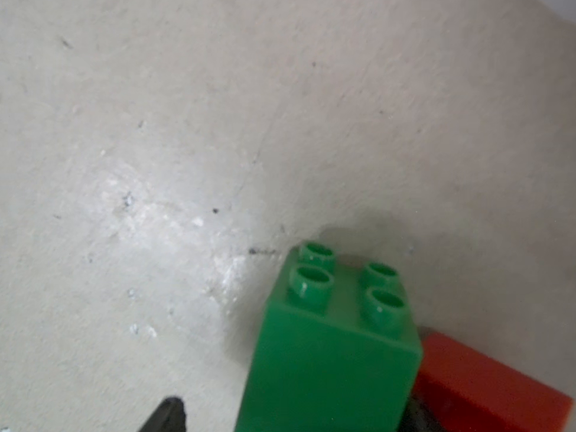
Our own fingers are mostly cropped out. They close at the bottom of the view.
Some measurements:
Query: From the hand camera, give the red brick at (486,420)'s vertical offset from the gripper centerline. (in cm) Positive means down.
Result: -1.0
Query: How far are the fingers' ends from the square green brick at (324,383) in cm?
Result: 2.0
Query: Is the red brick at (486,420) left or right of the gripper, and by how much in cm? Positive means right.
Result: 4.2
